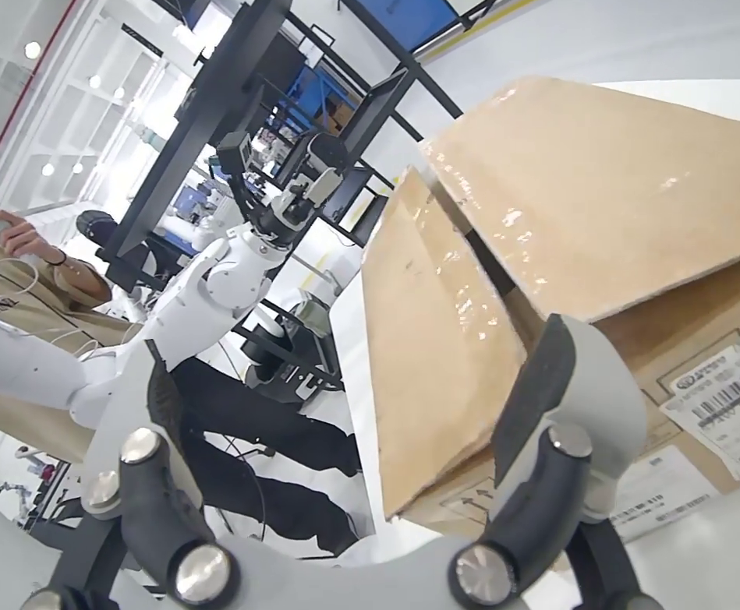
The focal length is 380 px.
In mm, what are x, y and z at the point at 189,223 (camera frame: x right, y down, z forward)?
(-785, -330, 1587)

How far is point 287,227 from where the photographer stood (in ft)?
1.628

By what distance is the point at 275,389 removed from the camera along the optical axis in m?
1.720

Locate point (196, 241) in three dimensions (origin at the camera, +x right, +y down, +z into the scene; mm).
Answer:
(-724, -242, 1527)

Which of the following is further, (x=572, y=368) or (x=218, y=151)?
(x=218, y=151)

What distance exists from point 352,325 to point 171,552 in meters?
0.663

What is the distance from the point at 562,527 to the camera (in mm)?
65

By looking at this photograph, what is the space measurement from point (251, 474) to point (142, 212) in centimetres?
69.9

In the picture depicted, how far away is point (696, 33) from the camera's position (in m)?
1.221

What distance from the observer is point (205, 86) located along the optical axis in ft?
2.478

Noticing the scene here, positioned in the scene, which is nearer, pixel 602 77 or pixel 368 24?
pixel 368 24

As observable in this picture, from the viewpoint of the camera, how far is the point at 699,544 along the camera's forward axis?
0.213 meters

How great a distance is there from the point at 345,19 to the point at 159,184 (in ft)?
12.297

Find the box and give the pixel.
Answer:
(614, 188)

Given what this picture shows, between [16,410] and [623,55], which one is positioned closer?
[16,410]

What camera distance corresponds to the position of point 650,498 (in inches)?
8.22

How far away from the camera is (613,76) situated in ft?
4.784

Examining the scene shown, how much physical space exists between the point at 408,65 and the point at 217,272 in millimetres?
675
